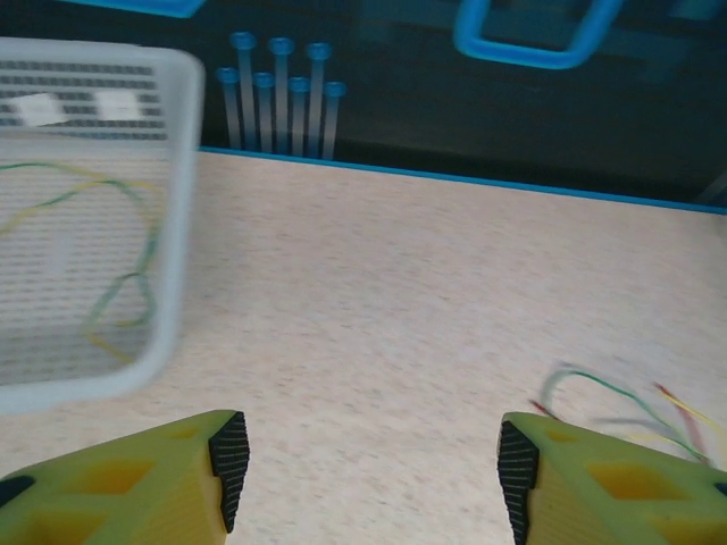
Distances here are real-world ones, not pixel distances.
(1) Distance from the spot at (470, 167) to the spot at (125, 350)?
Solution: 42.7 cm
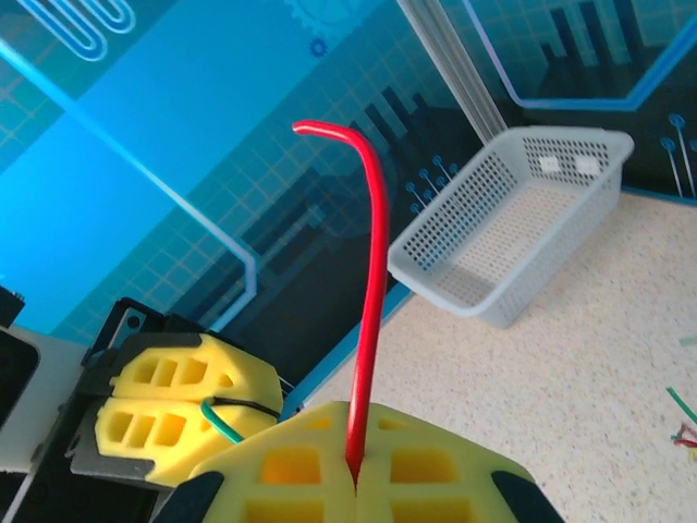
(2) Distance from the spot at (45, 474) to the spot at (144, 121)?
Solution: 58.8 cm
